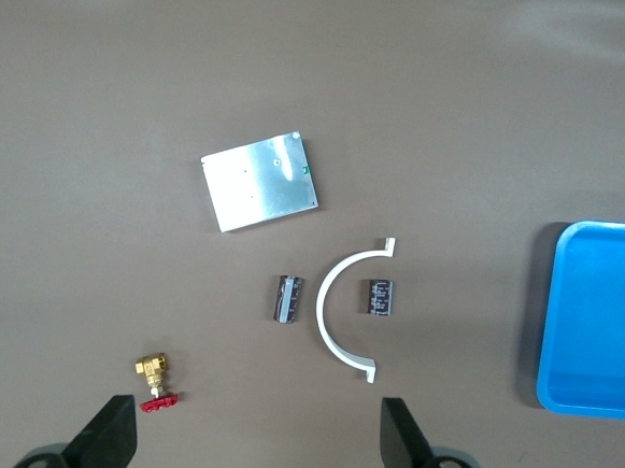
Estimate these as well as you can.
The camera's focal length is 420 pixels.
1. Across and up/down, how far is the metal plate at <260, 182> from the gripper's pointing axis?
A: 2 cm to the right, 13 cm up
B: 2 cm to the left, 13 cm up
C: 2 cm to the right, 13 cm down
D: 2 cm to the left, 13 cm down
B
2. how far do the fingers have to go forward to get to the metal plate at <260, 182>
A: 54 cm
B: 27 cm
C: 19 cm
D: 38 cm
D
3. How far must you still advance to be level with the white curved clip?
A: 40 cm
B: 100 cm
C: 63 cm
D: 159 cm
A
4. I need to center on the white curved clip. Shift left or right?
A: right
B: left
A
